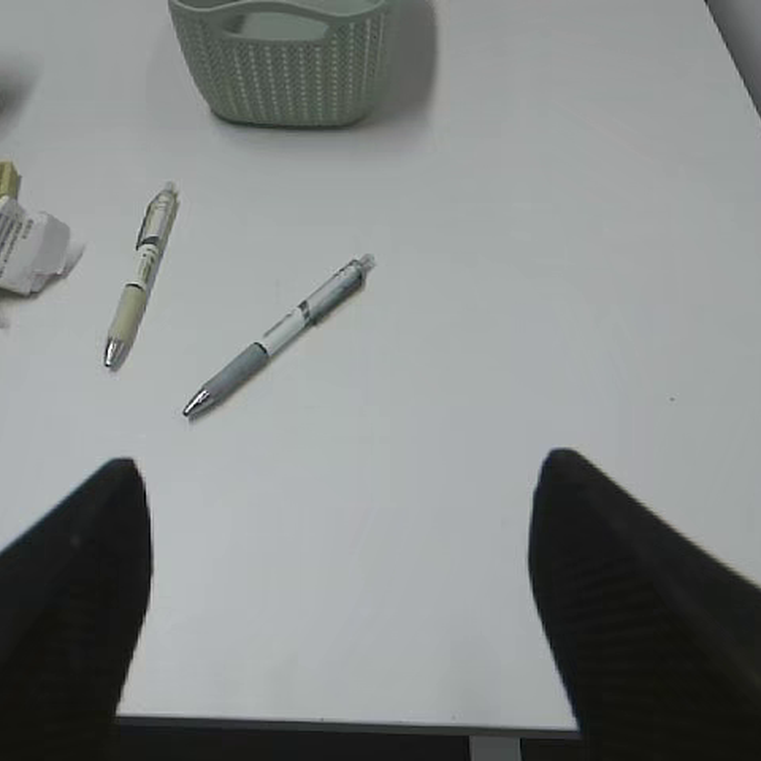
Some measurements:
1. At what distance from the camera does the pen seen at x=346, y=281 appear in centimeters?
~43.6 cm
2. gripper to the basket seen at x=270, y=62: go left or go right?
left
3. How far in front of the tool tip does the basket seen at x=270, y=62 sit along the gripper's axis, ignoring sideways offset in centimeters?
~41.5 cm
4. Which way, and how far, should the hand shift sideways to be centered on the pen seen at x=346, y=281 in centimeters?
right 0.7 cm
